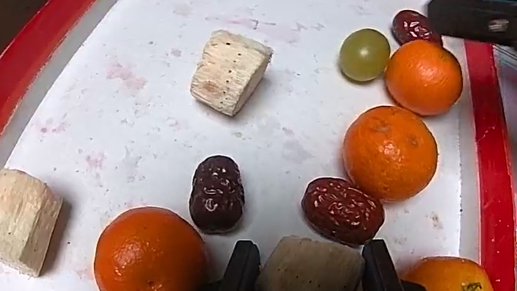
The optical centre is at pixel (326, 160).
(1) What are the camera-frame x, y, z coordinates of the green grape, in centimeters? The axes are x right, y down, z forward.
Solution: (2.5, -4.4, 17.1)
